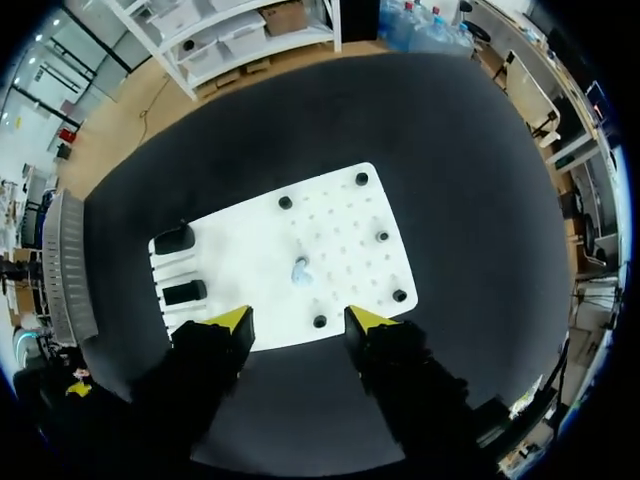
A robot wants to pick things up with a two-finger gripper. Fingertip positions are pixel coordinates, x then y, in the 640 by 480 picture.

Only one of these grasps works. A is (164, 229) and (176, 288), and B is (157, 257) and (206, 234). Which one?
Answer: B

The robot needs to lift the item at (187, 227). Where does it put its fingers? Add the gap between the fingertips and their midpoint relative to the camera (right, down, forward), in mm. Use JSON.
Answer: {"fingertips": [[175, 223], [182, 262]], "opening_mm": 49, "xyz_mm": [-150, 11, 215]}

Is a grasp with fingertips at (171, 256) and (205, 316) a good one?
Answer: No

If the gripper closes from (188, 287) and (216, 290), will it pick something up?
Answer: No

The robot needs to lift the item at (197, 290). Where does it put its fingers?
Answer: [[183, 274], [192, 310]]

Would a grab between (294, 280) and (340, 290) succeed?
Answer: No

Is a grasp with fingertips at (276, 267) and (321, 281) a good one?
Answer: Yes

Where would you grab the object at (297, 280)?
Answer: [[283, 267], [315, 276]]

